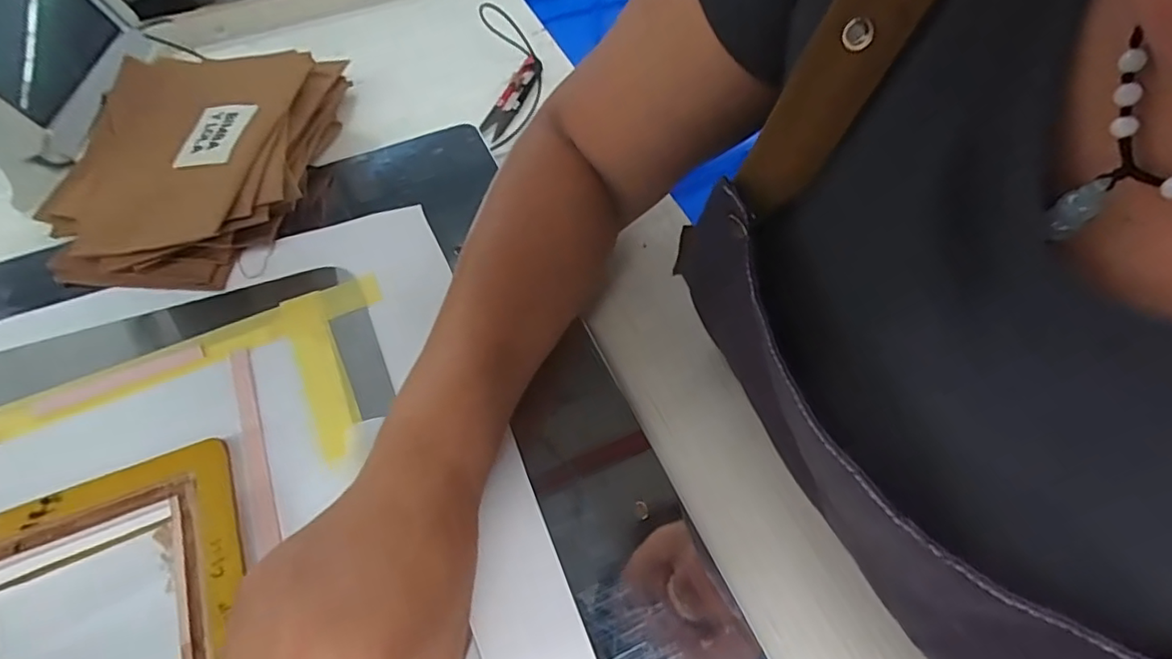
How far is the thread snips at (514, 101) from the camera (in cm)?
50.8
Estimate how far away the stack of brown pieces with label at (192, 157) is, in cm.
42.6
